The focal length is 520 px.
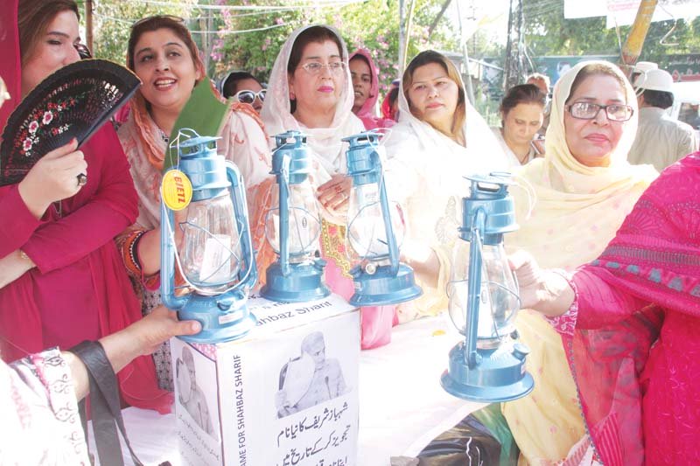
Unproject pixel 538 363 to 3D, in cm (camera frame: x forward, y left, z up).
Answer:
(168, -61, -42)

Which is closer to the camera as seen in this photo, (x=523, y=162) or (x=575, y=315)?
(x=575, y=315)

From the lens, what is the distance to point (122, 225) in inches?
57.7

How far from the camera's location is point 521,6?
4824 mm

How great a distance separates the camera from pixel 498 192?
0.88 m

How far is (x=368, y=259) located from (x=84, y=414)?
2.30 feet

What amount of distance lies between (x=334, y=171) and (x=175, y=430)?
110 cm

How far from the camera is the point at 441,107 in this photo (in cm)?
251

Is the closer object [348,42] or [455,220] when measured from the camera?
[455,220]

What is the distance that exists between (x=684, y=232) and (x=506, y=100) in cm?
240

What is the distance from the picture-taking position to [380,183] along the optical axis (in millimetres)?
1069

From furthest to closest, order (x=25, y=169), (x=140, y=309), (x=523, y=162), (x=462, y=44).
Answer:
(x=462, y=44), (x=523, y=162), (x=140, y=309), (x=25, y=169)

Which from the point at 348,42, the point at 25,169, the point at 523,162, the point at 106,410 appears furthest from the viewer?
the point at 348,42

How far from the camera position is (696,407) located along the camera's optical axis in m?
1.19

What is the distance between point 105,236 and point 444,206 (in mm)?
1376

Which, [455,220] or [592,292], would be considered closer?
[592,292]

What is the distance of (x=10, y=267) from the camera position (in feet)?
4.24

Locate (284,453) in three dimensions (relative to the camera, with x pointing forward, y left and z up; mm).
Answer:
(1070, 134, -454)

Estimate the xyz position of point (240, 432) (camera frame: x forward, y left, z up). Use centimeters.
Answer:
(101, 21, -39)

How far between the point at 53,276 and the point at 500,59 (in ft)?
48.5

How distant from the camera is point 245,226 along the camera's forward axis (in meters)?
1.01

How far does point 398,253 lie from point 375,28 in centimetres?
1042

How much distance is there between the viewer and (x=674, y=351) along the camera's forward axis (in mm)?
1254
